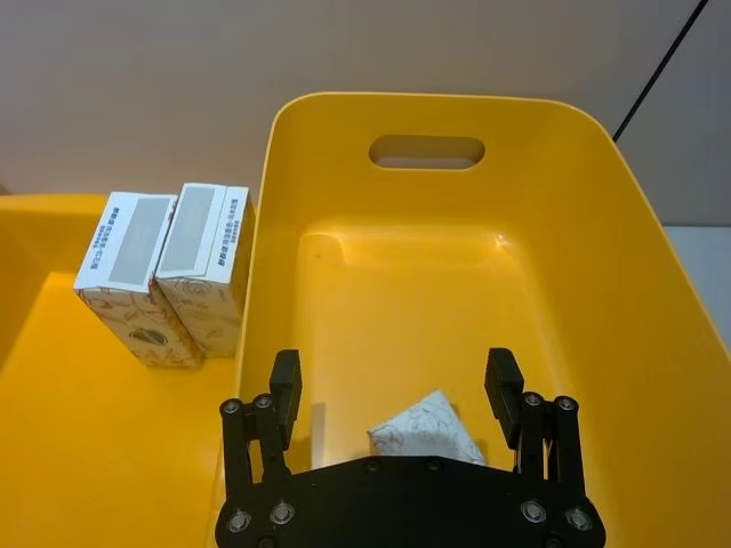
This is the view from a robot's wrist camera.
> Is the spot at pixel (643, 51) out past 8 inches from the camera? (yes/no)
yes
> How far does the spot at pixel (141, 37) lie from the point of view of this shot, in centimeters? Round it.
around 24 centimeters
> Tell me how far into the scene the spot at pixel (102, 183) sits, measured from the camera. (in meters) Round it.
around 0.33 meters
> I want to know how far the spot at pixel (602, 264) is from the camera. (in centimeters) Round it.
around 27 centimeters
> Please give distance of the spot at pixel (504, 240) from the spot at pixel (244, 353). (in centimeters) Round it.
around 25 centimeters
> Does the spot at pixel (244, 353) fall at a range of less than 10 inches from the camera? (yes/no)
yes
